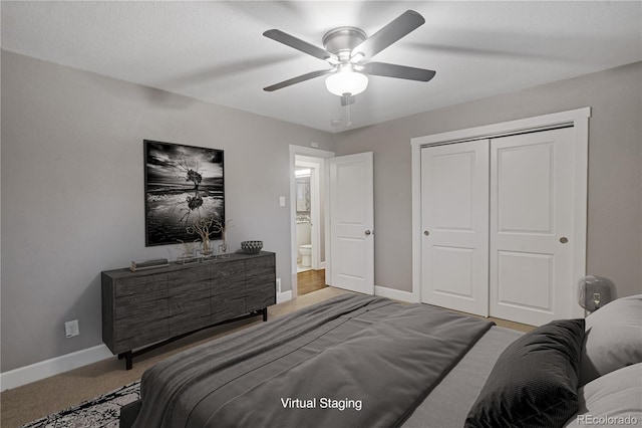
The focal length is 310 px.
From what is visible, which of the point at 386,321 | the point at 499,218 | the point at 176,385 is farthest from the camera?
the point at 499,218

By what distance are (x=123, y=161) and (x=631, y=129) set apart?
177 inches

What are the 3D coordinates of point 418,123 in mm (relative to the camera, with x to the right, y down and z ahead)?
(1246, -1157, 4000)

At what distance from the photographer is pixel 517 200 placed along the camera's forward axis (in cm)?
332

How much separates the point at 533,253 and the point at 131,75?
421 centimetres

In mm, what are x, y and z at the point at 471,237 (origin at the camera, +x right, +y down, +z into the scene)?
(1749, 273, 3637)

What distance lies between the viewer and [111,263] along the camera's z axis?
2.81 m

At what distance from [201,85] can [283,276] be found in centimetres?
250

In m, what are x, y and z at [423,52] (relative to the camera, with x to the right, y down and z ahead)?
(0.79, -1.24, 2.41)

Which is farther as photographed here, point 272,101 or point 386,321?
point 272,101

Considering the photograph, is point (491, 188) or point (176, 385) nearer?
point (176, 385)

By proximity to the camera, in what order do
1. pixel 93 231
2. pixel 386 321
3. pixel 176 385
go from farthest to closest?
pixel 93 231 > pixel 386 321 > pixel 176 385

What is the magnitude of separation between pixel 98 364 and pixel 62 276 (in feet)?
2.63

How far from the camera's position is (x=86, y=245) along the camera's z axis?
2.67 metres

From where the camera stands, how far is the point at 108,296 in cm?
254

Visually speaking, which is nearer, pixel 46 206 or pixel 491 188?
pixel 46 206

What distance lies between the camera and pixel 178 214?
3219mm

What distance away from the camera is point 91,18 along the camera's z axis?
193 centimetres

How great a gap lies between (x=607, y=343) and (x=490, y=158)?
108 inches

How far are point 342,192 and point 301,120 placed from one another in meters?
1.25

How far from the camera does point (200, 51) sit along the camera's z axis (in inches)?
92.8

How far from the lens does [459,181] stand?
370 cm

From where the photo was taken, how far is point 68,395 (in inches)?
87.6
